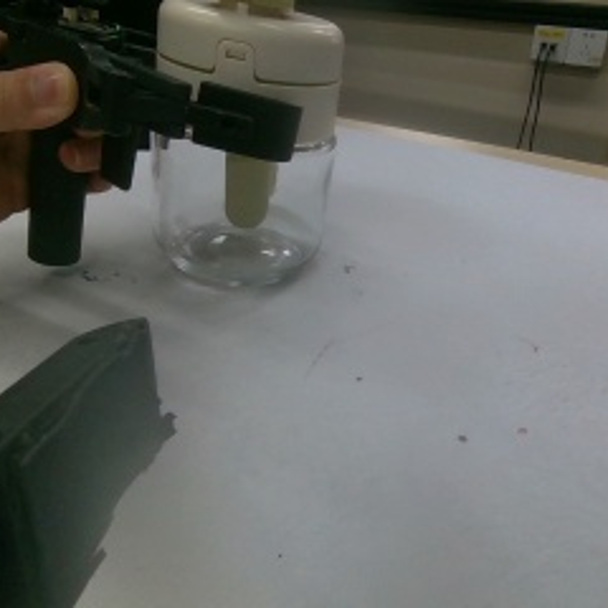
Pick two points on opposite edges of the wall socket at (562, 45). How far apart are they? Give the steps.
Real span ≈ 15.9 cm
Edges: (536, 43), (604, 50)
Span in the image = √((604 - 536)² + (50 - 43)²) = 68 px
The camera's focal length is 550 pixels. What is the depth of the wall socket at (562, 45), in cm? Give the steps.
Depth = focal length · real span / span in the image = 550 · 15.9 / 68 = 128.6 cm
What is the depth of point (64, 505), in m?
0.064
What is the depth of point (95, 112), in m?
0.188
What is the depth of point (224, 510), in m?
0.164
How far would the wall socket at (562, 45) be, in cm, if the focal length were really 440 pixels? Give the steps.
Depth = focal length · real span / span in the image = 440 · 15.9 / 68 = 102.9 cm
